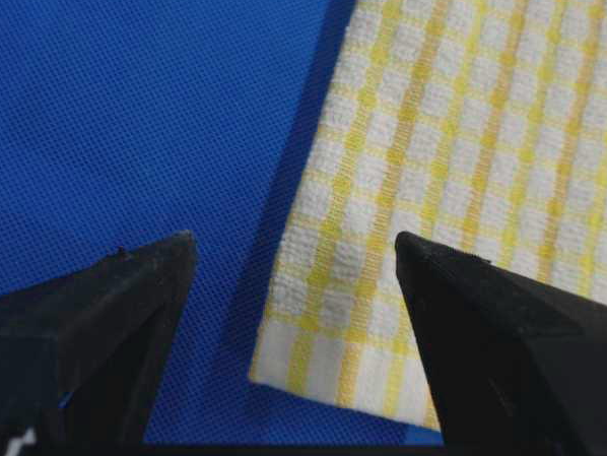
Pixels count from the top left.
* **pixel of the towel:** [464, 138]
